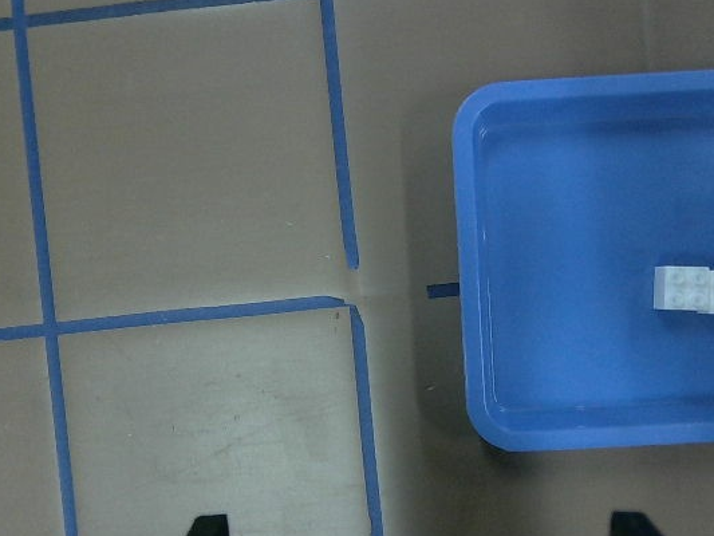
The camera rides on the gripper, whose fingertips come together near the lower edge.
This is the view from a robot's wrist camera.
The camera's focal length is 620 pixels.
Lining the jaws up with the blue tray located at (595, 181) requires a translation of 15.3 centimetres right and 10.9 centimetres up.
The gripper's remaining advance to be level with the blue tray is 32.8 centimetres.
